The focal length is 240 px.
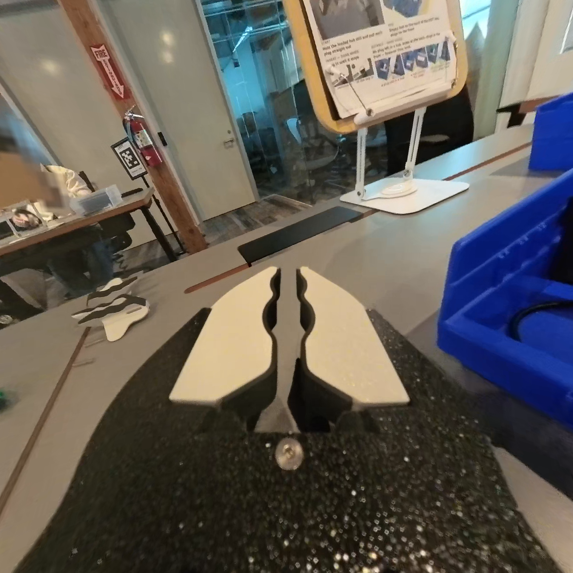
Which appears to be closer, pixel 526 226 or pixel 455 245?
pixel 455 245

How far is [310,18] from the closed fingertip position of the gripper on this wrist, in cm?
44.1

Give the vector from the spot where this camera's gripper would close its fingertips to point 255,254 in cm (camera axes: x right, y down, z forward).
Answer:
(-6.0, -5.2, 31.2)

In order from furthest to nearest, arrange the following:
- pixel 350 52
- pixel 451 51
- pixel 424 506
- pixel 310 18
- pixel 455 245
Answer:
pixel 451 51, pixel 350 52, pixel 310 18, pixel 455 245, pixel 424 506

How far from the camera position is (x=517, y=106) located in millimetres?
1016

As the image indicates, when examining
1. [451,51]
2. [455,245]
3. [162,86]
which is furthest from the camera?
[162,86]

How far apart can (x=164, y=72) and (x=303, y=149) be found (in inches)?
71.76

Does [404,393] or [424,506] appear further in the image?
[404,393]

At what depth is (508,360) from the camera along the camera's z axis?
0.440ft

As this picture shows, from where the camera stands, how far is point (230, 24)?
298.7 centimetres

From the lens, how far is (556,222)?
0.606ft

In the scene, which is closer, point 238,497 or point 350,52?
point 238,497

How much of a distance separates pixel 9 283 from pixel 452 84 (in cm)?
276.5

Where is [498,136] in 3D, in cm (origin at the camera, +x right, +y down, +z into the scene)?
(61.7, -43.6, 70.1)

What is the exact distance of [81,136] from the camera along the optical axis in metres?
2.752

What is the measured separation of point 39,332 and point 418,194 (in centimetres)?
73.9

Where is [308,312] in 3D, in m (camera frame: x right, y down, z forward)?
(0.009, 0.010, 0.096)

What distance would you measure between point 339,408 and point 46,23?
4.149 m

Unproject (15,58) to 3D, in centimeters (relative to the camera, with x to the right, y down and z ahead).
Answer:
(-264.9, -222.9, 234.6)

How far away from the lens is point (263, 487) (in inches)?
1.77

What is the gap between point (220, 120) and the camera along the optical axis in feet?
10.578

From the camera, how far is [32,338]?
15.75 inches

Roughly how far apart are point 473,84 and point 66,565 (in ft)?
16.069

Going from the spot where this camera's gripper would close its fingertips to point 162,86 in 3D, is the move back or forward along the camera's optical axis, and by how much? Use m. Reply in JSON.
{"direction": "forward", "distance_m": 2.713}

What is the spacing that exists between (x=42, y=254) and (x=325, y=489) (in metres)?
1.890

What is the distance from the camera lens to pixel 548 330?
0.624ft

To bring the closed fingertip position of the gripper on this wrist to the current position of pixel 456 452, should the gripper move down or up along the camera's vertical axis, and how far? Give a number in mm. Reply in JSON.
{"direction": "down", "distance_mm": 46}
